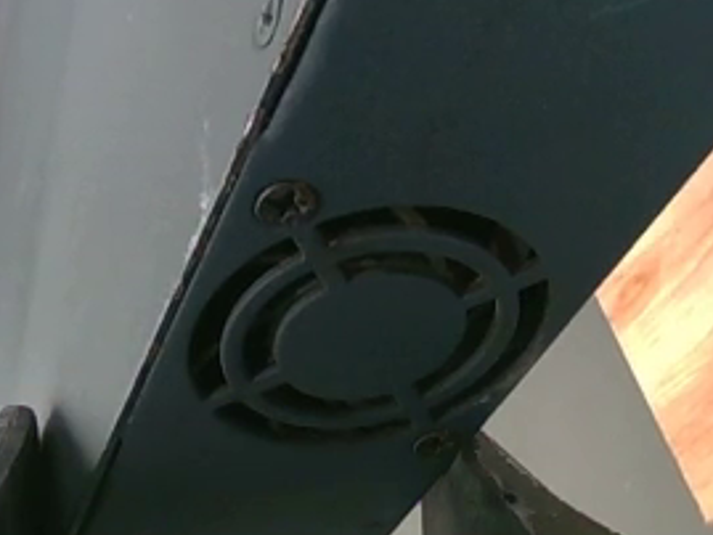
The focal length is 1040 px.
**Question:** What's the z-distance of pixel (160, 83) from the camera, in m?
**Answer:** 0.115m

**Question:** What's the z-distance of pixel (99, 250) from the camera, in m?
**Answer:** 0.132m

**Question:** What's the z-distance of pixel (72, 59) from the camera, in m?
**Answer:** 0.178m

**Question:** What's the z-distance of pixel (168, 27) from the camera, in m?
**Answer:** 0.116m

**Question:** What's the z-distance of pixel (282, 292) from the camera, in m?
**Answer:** 0.100m

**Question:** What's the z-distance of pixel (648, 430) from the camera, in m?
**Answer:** 0.468m

